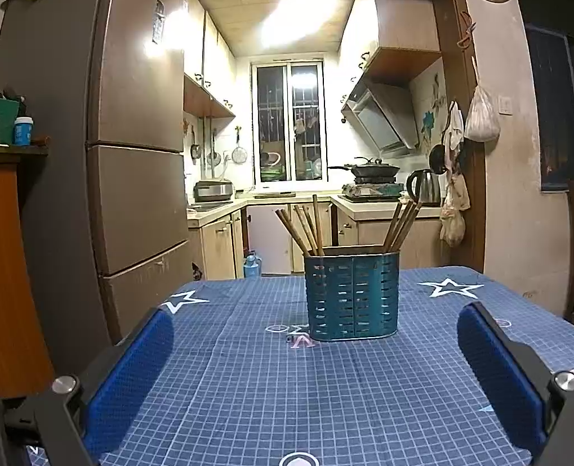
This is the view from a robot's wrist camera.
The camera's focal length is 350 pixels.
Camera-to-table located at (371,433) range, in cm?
30.7 cm.
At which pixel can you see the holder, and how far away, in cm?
(351,296), 51.8 cm
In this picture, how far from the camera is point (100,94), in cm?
76.3 cm.
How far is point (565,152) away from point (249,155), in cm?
295.9 cm.
